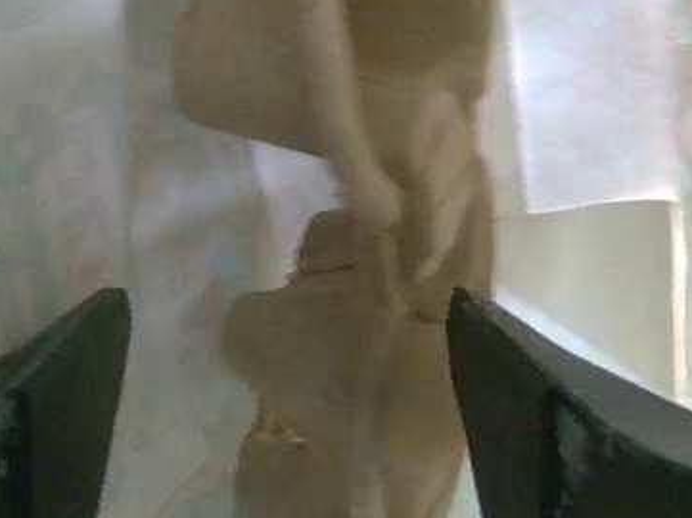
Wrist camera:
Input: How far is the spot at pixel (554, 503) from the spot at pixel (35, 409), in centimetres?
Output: approximately 6.4 cm
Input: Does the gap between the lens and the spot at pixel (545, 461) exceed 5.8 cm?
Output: yes
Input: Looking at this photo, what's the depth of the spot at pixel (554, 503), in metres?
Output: approximately 0.091 m
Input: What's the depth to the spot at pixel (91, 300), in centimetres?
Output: approximately 12.9 cm
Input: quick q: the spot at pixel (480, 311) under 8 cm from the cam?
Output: no
